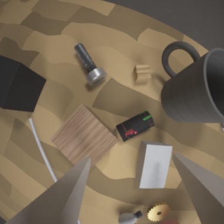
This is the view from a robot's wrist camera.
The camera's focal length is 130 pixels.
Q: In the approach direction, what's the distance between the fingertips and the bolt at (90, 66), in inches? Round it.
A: Estimated 3 in.
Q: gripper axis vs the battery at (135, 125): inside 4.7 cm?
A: Yes
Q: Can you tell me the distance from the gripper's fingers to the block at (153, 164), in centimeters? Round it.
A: Around 5 cm to the block at (153, 164).
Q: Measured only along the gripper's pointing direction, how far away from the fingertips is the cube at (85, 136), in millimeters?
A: Close to 16 mm.
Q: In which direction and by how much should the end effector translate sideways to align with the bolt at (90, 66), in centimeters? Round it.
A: 6 cm left.
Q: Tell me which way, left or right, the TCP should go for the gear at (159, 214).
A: right
